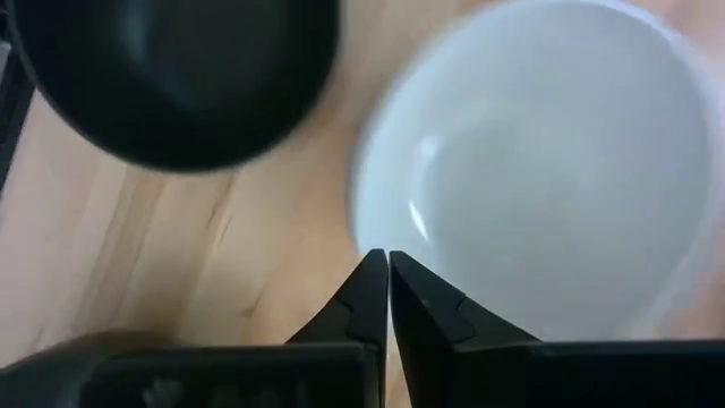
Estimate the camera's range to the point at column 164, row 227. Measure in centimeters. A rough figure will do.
Seen from the camera, the point at column 164, row 227 lies at a depth of 25 cm.
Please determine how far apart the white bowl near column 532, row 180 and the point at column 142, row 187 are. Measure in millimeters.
The point at column 142, row 187 lies at a distance from the white bowl near column 532, row 180 of about 264 mm.
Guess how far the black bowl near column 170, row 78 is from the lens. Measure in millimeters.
The z-distance from the camera to the black bowl near column 170, row 78 is 225 mm.
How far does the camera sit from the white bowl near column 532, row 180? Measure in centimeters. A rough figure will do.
The camera sees the white bowl near column 532, row 180 at a depth of 25 cm.
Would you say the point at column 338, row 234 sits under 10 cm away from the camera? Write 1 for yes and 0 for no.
0
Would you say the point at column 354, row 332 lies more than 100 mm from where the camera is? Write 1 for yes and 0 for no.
0
